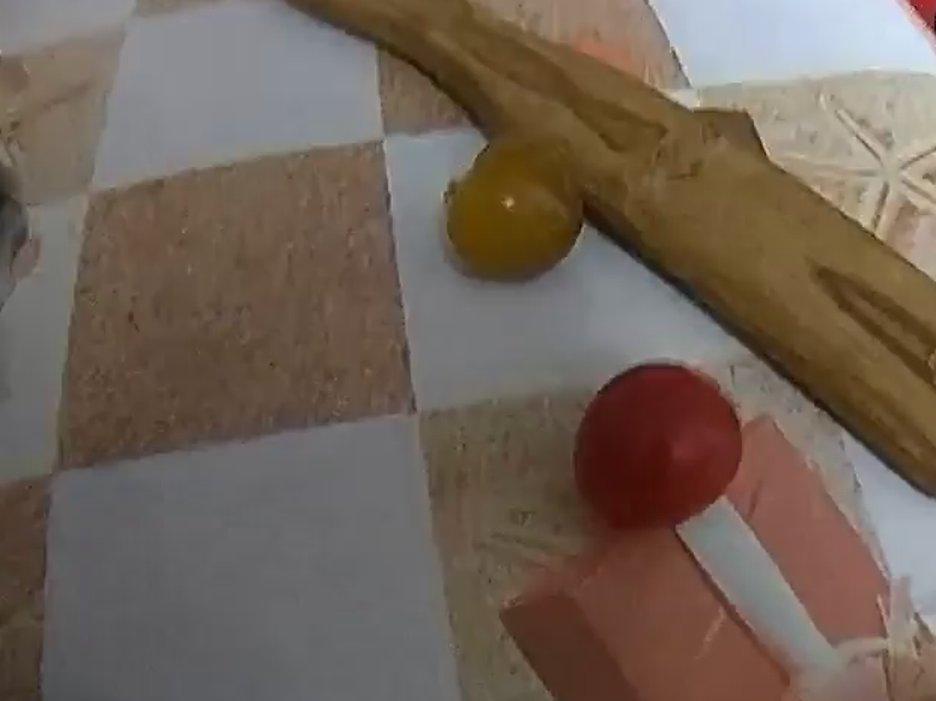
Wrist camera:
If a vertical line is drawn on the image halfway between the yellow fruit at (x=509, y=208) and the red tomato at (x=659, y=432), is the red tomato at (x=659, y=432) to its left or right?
right
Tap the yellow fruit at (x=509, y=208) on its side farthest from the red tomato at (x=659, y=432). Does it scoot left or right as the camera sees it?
right
